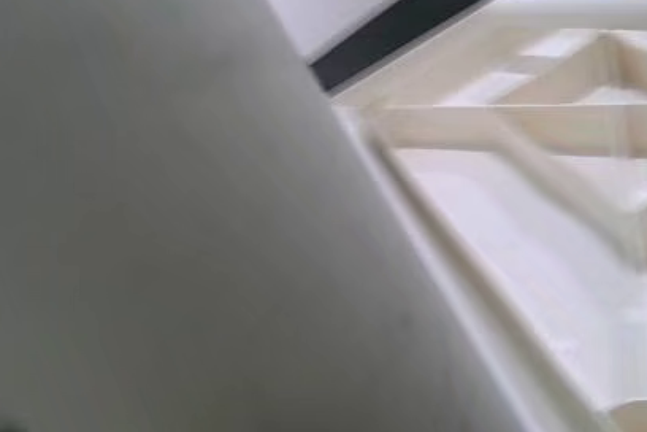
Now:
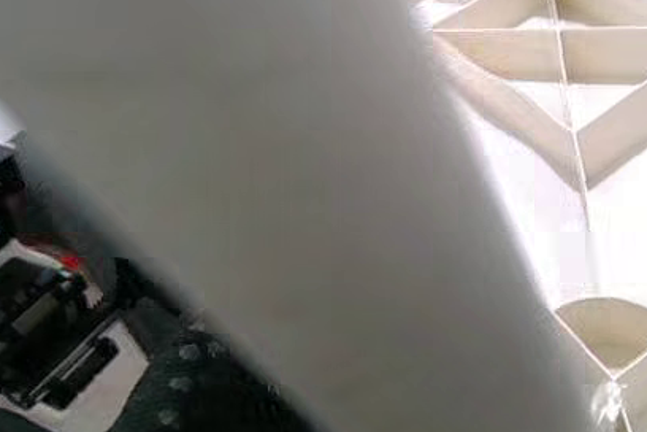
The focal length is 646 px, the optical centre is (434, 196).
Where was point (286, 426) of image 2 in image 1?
out of view
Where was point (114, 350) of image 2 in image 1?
out of view
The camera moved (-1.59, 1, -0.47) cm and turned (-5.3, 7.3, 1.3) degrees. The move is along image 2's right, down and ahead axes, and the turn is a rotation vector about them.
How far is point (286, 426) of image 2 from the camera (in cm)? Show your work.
Match in image 1: out of view, so can't triangulate
Estimated depth ≈ 7.9 cm
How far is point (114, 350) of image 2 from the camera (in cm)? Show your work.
Match in image 1: out of view, so can't triangulate
Estimated depth ≈ 27.4 cm
